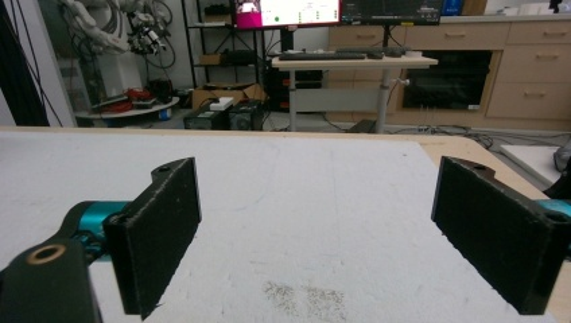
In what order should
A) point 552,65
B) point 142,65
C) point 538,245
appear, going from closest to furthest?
point 538,245, point 552,65, point 142,65

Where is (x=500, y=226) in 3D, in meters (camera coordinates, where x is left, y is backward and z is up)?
(-0.054, -0.073, -0.017)

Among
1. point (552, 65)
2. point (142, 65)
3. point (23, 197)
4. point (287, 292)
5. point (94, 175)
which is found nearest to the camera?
point (287, 292)

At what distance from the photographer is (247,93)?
2721mm

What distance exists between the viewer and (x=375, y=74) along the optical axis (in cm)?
249.1

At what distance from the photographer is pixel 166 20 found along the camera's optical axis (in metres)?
3.22

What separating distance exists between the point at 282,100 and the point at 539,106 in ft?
7.21

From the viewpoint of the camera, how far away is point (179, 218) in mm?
86

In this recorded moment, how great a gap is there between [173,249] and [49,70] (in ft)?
8.10

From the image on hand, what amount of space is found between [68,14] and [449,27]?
120.44 inches

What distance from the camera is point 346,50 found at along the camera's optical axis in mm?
1765

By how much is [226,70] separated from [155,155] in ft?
10.51

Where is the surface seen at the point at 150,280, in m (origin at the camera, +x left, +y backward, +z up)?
(0.032, -0.069, -0.029)

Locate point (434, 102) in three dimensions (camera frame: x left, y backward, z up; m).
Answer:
(-1.295, -2.537, 0.506)

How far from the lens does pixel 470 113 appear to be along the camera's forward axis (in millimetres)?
2489

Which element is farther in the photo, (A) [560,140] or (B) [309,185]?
(A) [560,140]

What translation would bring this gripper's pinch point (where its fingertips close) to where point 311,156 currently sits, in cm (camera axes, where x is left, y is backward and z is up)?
(-2.6, -27.4, 1.2)

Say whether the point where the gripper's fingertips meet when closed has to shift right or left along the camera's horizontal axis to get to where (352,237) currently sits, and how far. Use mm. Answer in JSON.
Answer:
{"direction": "right", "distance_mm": 45}

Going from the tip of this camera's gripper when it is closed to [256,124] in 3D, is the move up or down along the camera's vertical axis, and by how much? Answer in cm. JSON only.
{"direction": "up", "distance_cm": 24.4}

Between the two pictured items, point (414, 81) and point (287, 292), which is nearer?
point (287, 292)

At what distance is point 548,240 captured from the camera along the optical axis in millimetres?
60

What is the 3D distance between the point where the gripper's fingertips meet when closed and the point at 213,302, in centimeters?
12.0

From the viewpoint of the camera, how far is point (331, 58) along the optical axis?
1514 mm

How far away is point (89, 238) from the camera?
6.9 cm

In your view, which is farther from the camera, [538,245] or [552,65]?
[552,65]

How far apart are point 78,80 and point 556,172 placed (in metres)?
3.70

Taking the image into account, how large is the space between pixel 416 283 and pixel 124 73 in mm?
3288
